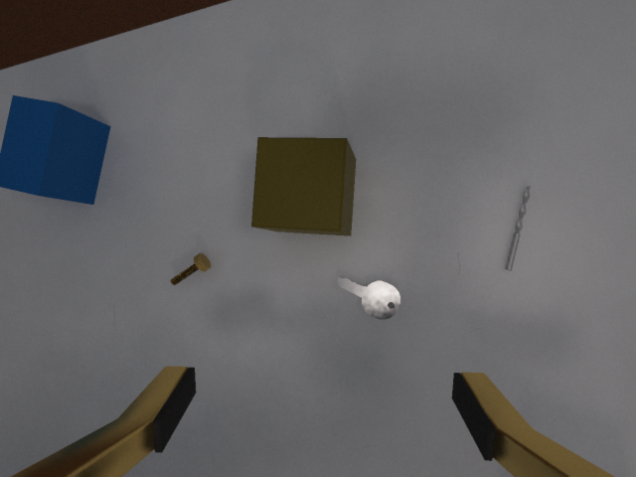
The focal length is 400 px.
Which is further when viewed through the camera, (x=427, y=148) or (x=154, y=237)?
(x=154, y=237)

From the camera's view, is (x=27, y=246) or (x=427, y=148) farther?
(x=27, y=246)

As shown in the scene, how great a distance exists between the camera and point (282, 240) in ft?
0.842

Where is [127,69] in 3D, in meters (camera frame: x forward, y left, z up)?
(0.285, 0.137, 0.122)

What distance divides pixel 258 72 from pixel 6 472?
0.342 m

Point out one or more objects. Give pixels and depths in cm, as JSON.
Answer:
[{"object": "key", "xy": [375, 296], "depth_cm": 24.0}, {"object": "bolt", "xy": [200, 264], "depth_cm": 25.5}, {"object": "block", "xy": [52, 151], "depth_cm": 24.4}, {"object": "cube", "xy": [304, 186], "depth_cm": 20.5}]

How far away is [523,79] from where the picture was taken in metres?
0.232

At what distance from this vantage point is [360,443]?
0.242m

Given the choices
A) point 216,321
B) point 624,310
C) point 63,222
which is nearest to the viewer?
point 624,310

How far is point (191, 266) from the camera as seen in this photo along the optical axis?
260 millimetres

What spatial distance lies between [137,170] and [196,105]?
62 millimetres

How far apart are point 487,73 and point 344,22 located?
0.312 ft

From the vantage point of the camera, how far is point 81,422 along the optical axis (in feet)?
0.920

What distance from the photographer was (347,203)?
0.721 ft

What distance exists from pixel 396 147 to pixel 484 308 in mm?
110

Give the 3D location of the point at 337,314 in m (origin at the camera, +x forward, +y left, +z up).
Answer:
(0.248, -0.012, -0.048)

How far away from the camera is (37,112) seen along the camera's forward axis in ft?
0.801

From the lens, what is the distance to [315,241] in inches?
9.94
